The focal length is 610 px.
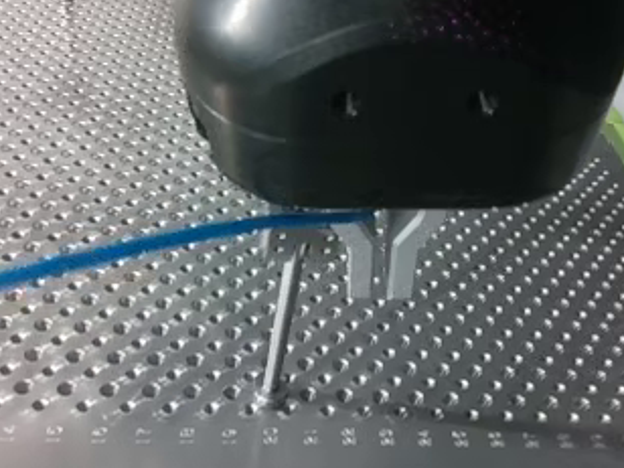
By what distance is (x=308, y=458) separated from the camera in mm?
295

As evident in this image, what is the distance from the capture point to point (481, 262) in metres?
0.431

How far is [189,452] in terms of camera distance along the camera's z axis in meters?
0.289

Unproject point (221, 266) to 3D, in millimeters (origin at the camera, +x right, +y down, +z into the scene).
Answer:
(-57, 20, 388)

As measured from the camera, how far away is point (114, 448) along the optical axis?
285 millimetres

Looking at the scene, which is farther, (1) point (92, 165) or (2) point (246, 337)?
(1) point (92, 165)

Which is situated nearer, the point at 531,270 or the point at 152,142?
the point at 531,270

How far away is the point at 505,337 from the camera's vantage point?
378 millimetres

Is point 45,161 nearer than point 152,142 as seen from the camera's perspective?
Yes

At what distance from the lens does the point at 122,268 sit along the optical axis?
373 mm

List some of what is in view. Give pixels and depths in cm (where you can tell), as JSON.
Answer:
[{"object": "blue cable", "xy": [118, 254]}, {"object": "thin post", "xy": [282, 308], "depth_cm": 27.5}]

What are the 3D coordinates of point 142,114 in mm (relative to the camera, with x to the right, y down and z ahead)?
(-136, -96, 507)

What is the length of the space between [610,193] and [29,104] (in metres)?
0.486

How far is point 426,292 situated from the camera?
1.309 feet

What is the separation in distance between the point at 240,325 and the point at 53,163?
193 mm

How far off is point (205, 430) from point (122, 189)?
0.198 metres

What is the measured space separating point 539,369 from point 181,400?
8.23 inches

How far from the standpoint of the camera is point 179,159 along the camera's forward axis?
1.535 feet
